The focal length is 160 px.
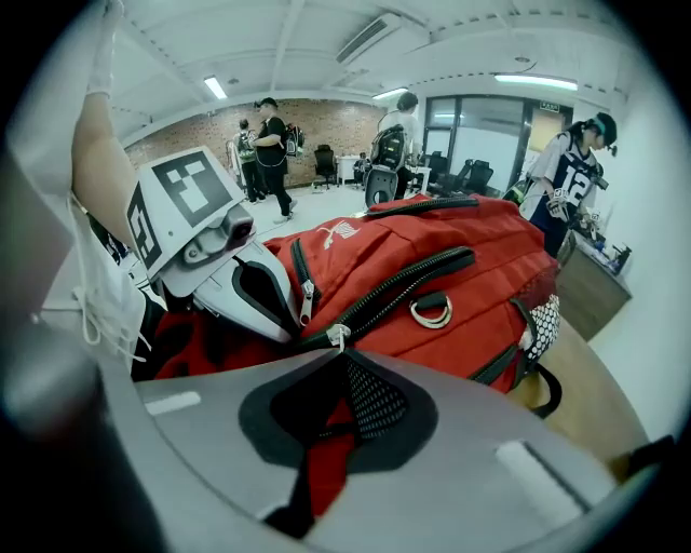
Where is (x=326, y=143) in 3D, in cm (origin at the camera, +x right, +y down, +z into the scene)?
(-58.0, -366.1, 392.4)

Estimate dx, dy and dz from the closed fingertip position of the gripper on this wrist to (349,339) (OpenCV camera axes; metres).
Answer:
(0.009, 0.000, 0.015)

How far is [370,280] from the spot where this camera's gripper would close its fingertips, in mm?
61

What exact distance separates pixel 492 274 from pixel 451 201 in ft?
0.27

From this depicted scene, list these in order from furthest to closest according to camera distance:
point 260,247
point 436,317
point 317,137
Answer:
point 317,137
point 260,247
point 436,317

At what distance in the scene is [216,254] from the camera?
0.352 ft

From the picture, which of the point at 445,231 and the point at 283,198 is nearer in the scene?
the point at 445,231

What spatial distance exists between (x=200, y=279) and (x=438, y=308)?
0.18 metres

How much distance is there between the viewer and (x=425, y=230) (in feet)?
0.44

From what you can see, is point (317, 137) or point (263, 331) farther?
point (317, 137)

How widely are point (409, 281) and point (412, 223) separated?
2.38 inches

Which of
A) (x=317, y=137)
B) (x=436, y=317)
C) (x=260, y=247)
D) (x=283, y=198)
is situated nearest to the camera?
(x=436, y=317)

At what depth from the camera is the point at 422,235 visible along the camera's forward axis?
13.2 centimetres

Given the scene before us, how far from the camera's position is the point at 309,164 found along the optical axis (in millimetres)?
4087

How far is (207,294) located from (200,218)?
0.184ft

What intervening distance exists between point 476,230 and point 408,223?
70mm

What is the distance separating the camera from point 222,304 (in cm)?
10.8

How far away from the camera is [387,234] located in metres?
0.15

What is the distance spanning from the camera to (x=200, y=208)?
9.1 cm

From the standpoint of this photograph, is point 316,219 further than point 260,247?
Yes

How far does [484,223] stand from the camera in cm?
13.9

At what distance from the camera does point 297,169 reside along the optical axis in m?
4.03

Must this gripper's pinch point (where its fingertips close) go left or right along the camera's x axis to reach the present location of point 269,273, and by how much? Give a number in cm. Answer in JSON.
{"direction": "left", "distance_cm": 7.1}

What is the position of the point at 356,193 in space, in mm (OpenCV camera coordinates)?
(228, -1809, 3573)

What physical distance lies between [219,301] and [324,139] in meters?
5.33

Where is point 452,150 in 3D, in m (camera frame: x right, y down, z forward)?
(2.536, -2.905, 2.969)
